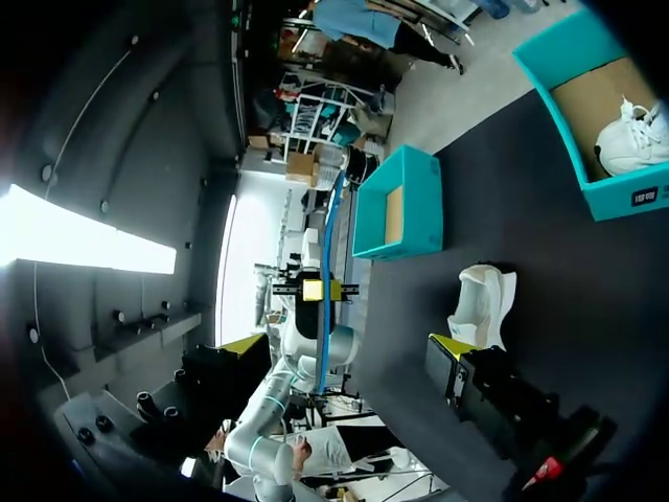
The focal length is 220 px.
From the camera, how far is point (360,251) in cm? 88
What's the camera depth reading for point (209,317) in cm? 416
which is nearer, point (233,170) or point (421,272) point (421,272)
